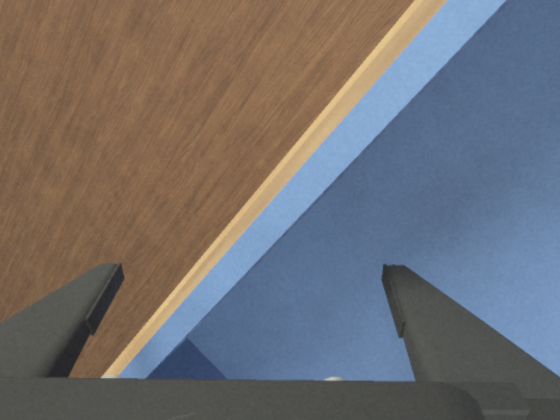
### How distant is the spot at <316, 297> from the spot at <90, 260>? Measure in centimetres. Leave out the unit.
117.6

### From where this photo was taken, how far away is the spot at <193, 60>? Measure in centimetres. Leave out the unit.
86.6

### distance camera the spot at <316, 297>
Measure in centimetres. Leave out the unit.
13.5

